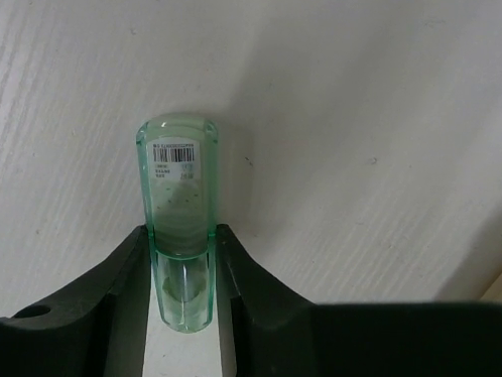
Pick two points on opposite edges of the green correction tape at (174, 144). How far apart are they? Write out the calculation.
Actual size ≈ 2.5 cm
Edge pixels: (146, 223), (216, 223)
Size in pixels = 216 − 146 = 70 px
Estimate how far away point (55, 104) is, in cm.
13.4
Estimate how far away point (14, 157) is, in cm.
14.0
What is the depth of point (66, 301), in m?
0.080
